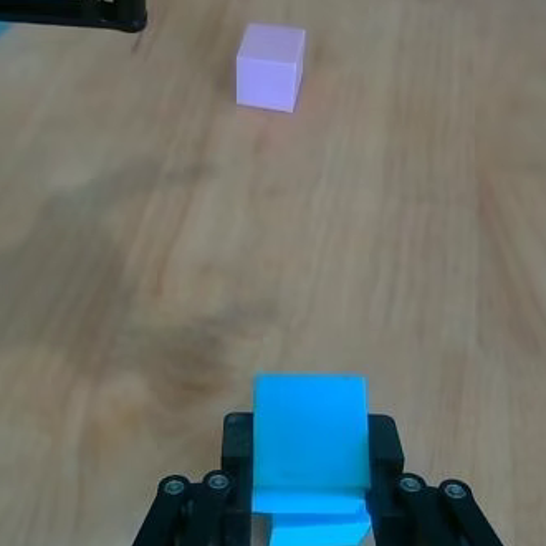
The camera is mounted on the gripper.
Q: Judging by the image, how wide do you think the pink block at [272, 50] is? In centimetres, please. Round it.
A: 3cm
